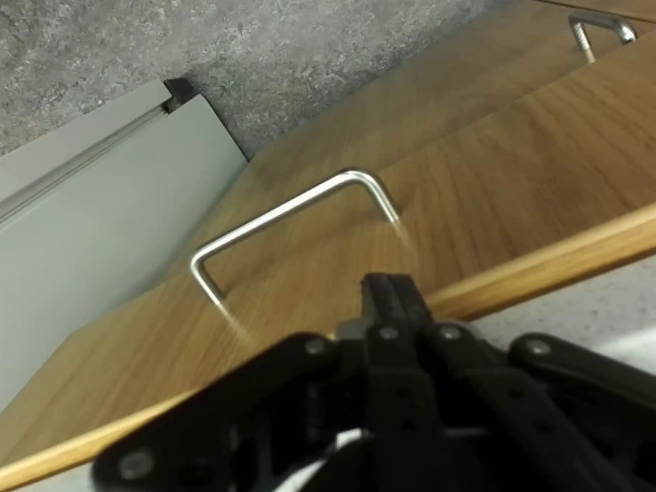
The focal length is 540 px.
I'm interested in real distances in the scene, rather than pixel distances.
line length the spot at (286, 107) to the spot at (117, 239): 20.4 in
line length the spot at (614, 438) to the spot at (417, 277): 3.5 in
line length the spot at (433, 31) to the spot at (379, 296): 35.0 in
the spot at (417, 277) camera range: 7.6 in
